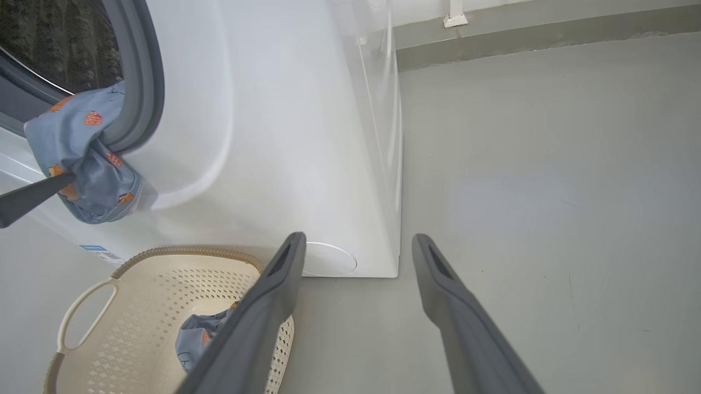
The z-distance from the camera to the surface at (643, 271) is 34.5 cm.
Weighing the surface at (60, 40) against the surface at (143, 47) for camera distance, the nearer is the surface at (143, 47).
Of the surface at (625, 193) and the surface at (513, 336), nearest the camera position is the surface at (513, 336).
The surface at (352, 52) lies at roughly 18.2 cm from the camera.
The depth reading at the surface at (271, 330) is 6.9 cm.
